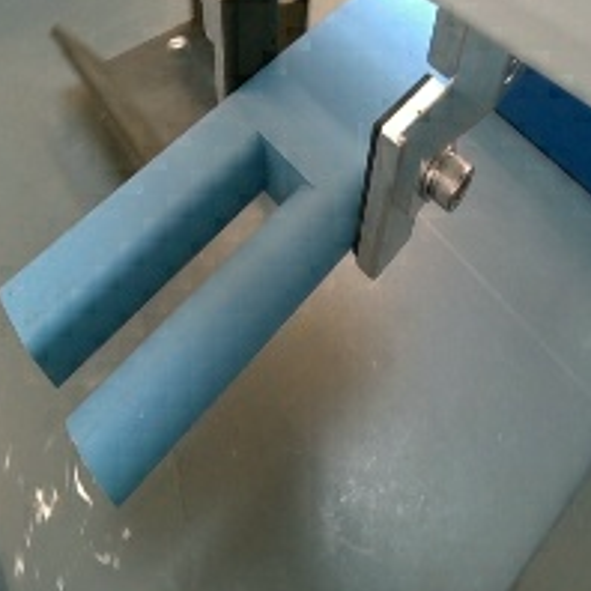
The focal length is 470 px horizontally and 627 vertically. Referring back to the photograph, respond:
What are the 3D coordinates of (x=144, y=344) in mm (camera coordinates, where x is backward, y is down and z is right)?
(-110, 9, -36)

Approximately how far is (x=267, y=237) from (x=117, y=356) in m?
0.135

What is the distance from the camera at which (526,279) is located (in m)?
0.264

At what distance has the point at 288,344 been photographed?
234 millimetres

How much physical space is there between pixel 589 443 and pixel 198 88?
0.267m

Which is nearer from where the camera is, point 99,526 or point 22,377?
point 99,526

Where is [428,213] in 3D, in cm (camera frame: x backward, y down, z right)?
(-28.1, -3.7, 7.9)

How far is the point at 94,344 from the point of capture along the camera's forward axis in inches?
4.59

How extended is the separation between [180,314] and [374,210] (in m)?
0.051

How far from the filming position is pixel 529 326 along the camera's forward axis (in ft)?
0.819

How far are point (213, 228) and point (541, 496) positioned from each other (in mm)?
172

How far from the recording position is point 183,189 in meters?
0.124

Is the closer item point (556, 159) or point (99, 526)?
point (99, 526)

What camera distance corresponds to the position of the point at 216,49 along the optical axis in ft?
0.443

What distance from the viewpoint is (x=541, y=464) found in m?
0.217

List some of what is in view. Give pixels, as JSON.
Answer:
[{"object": "peg", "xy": [216, 234]}]

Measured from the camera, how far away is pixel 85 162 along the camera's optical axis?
27.8 centimetres

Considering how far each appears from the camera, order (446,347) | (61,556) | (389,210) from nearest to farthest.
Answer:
(389,210) < (61,556) < (446,347)
